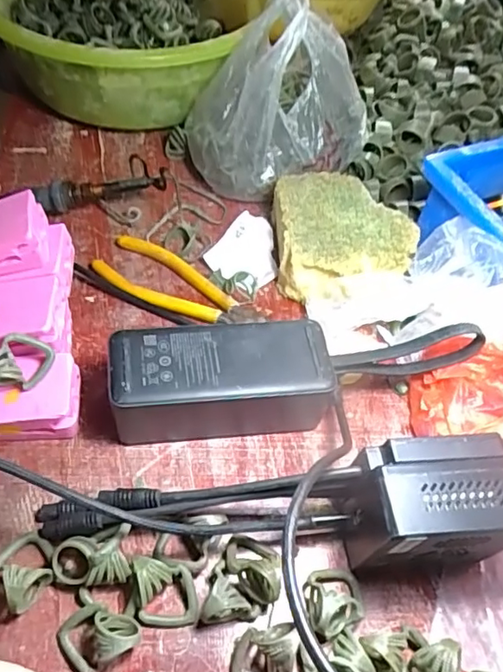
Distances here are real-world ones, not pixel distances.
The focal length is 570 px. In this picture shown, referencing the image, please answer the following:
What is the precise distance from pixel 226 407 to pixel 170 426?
0.121 feet

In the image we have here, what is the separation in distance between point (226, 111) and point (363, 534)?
13.22 inches

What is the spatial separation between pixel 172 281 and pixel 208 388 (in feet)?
0.457

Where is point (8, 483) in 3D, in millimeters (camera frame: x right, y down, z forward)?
(-142, 86, 319)

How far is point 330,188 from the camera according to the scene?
1.499 feet

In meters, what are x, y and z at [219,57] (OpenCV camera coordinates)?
(-0.026, -0.222, 0.473)

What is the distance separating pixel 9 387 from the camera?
32.6 cm

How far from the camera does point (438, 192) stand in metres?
0.435

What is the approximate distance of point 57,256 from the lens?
369mm

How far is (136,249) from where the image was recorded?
44.3cm

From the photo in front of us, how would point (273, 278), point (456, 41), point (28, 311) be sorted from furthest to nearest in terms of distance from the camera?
point (456, 41) > point (273, 278) > point (28, 311)

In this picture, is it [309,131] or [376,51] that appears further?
[376,51]

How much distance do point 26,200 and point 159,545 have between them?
22.6cm

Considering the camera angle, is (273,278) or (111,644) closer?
(111,644)

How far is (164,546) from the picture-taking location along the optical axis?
1.007ft

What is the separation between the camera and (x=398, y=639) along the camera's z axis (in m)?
0.275

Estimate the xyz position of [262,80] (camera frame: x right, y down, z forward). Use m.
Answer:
(0.007, -0.191, 0.445)

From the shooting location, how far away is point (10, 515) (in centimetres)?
30.8

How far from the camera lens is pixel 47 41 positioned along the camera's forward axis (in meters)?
0.427

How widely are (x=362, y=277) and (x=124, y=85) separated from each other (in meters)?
0.250

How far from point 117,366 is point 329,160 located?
0.271 metres

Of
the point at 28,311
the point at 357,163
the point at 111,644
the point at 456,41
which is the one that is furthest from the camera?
the point at 456,41

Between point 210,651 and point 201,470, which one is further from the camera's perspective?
point 201,470
